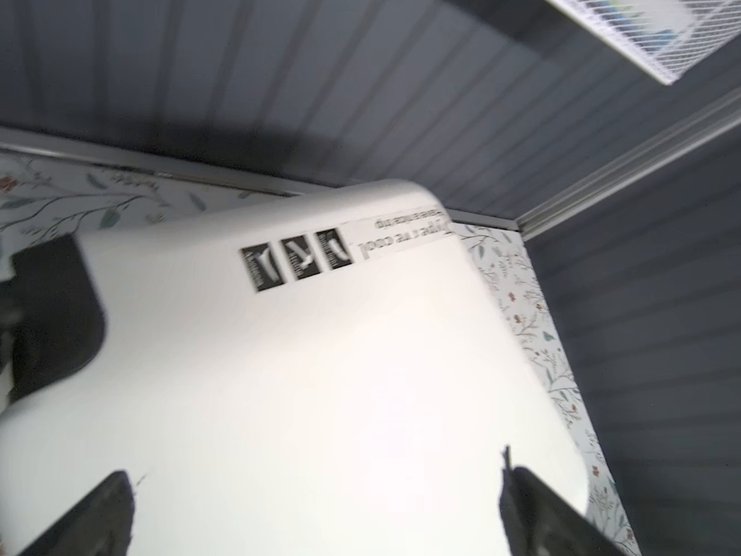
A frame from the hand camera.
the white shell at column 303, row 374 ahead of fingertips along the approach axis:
10.2 centimeters
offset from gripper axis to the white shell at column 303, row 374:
left by 0.6 centimeters, then down by 5.2 centimeters
